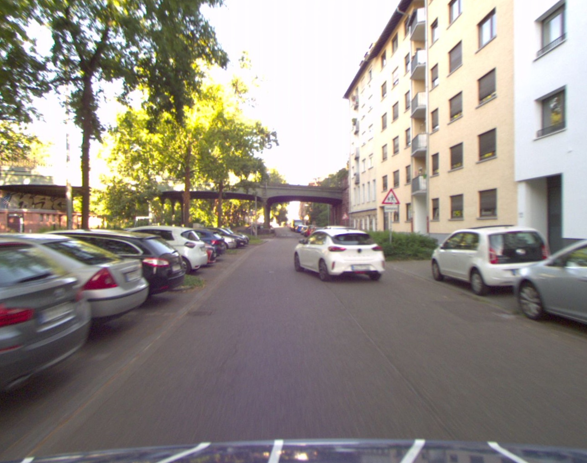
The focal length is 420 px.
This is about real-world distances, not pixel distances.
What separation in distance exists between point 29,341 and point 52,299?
0.49 meters

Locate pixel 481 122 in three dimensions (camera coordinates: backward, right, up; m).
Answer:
(-20.27, 8.94, 5.21)

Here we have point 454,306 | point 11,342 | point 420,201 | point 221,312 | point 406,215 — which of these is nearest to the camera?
point 11,342

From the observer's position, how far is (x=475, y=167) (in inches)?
818

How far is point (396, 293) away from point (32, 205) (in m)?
39.0

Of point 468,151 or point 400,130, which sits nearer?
point 468,151

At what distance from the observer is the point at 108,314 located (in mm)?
5237

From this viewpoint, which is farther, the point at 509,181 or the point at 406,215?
the point at 406,215

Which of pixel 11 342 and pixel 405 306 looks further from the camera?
pixel 405 306

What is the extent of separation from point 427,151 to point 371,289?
18598mm

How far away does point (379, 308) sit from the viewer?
27.7 feet

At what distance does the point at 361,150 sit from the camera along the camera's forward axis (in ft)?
150

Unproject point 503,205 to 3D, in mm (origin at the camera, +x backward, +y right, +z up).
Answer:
(-18413, 9093, 1133)

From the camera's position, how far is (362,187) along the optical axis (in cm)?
4534

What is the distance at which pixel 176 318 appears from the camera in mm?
7720

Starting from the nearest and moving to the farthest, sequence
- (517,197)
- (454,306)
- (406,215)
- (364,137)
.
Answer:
(454,306) < (517,197) < (406,215) < (364,137)

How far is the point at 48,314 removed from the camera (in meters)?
3.58

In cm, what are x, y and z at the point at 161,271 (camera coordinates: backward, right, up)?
(-788, -252, -76)

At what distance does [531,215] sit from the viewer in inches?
660

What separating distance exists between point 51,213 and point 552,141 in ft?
121

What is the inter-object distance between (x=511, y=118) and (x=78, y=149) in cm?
1648

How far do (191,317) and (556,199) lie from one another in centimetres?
1525

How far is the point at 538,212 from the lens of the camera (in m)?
16.9
